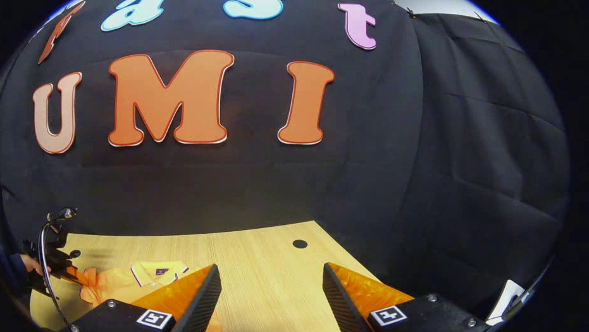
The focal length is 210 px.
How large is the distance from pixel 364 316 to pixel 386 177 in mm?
865

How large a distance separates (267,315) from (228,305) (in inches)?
3.79

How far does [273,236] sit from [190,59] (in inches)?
27.70

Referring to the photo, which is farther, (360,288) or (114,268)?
(114,268)

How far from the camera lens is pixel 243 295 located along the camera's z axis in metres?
0.381

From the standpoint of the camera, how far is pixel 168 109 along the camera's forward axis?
457mm

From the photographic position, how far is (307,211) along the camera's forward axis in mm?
772

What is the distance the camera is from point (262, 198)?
0.677m

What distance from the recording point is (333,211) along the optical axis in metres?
0.816

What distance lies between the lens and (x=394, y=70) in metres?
0.683

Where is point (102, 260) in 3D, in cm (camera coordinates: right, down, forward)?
(-59.1, 32.5, 34.8)

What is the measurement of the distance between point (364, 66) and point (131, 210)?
3.292ft

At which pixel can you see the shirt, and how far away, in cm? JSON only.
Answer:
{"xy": [113, 281], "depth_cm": 28.5}

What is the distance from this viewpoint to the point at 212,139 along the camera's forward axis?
538mm

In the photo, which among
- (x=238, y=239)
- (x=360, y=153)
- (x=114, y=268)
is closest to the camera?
(x=114, y=268)

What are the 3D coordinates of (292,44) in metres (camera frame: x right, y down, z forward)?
(0.010, -0.425, 0.521)

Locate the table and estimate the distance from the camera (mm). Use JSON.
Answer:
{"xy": [271, 316], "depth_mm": 324}

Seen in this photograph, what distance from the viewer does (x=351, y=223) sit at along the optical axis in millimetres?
879

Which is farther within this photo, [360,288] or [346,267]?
[346,267]
